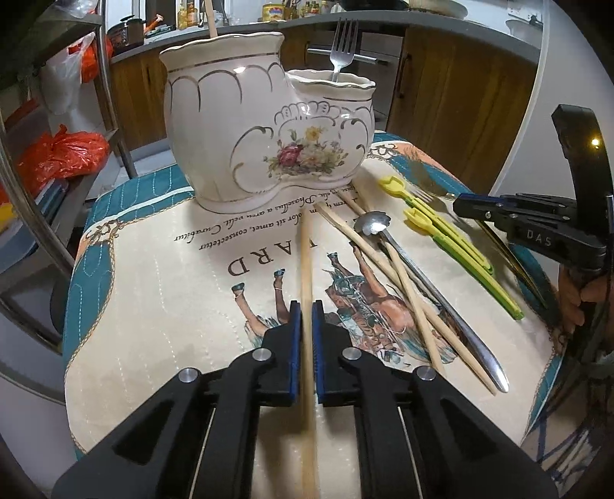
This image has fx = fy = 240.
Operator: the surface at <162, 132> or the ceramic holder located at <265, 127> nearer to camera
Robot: the ceramic holder located at <265, 127>
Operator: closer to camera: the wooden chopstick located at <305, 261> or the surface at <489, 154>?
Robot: the wooden chopstick located at <305, 261>
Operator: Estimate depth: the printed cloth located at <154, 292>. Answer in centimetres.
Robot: 12.8 cm
